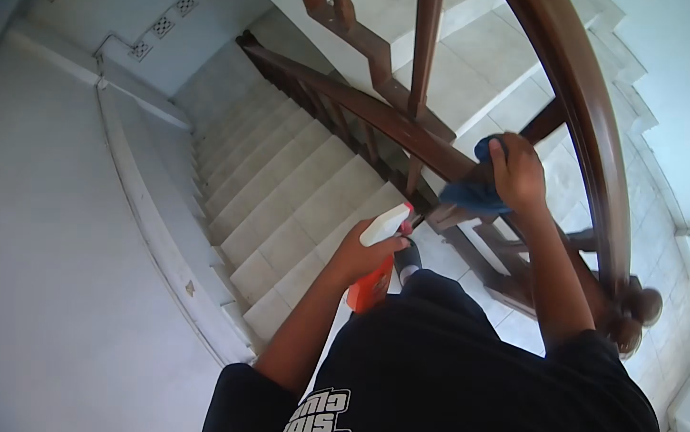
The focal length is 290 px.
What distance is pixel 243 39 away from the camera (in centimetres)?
239.6

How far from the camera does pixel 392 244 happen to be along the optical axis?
439 mm

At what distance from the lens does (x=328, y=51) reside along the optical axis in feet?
3.10

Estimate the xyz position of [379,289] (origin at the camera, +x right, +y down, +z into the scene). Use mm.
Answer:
(61, 131, 513)

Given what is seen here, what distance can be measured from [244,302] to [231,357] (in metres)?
0.47

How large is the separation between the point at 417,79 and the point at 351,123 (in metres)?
1.17

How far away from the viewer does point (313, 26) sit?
856 mm

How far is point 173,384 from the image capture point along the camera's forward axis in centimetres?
106.7

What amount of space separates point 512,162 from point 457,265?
3.418 feet

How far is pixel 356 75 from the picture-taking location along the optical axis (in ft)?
3.03

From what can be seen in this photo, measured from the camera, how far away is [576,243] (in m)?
0.49

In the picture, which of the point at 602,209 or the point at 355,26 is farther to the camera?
the point at 355,26

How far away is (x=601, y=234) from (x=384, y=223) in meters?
0.42

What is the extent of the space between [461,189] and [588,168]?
26.3 centimetres

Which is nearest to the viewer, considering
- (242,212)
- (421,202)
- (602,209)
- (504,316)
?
(602,209)

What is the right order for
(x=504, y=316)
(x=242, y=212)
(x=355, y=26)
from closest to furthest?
(x=355, y=26) → (x=504, y=316) → (x=242, y=212)

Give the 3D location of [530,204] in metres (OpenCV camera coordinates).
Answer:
(0.266, -0.022, 0.363)

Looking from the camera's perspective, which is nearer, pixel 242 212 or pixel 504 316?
pixel 504 316

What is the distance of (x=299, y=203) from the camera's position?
2.01 m

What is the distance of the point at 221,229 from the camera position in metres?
2.16

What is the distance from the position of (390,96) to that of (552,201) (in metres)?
0.86

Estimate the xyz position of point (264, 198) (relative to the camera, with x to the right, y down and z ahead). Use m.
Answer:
(-0.598, -0.135, 2.113)
